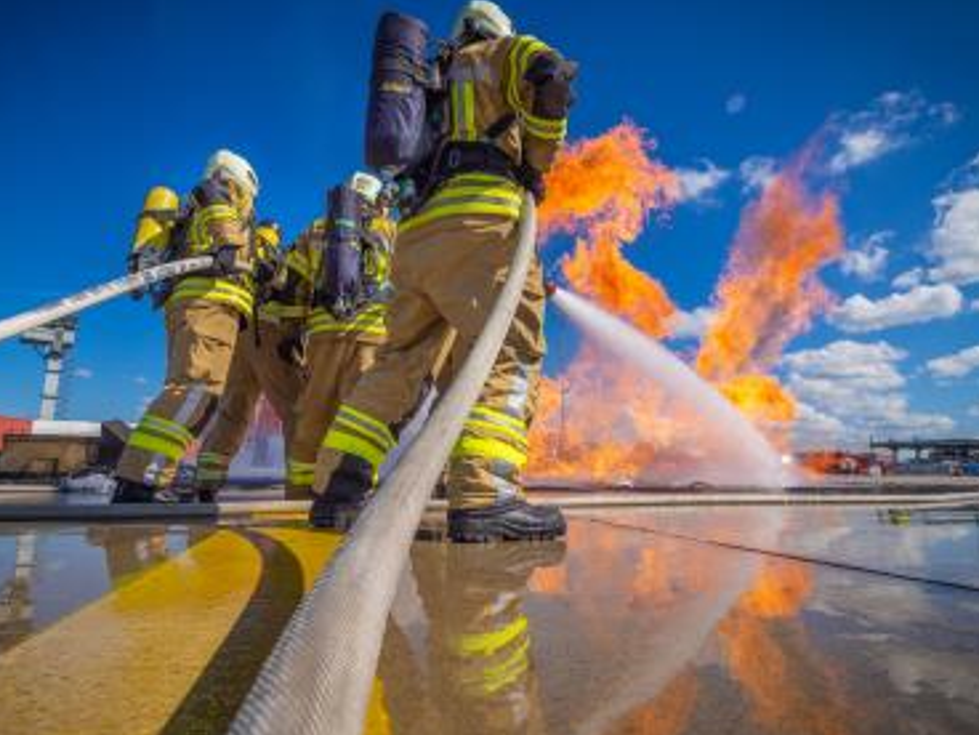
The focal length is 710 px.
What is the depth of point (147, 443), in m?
3.217
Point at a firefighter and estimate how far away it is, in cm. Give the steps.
Position in the image: (464, 288)
Opposite edges: (448, 528), (506, 17)
Apparent size = √((506 - 448)² + (528 - 17)²) = 514 px
True size ≈ 169.0 cm
Distance from the camera = focal length × true size / apparent size = 710 × 169.0 / 514 = 233.4 cm
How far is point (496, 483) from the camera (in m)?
2.245
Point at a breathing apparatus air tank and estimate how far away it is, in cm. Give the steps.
Position in the image: (397, 94)
Opposite edges: (392, 174), (403, 17)
Apparent size = √((403 - 392)² + (174 - 17)²) = 157 px
True size ≈ 49.3 cm
Distance from the camera = focal length × true size / apparent size = 710 × 49.3 / 157 = 222.9 cm
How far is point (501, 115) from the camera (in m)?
2.385
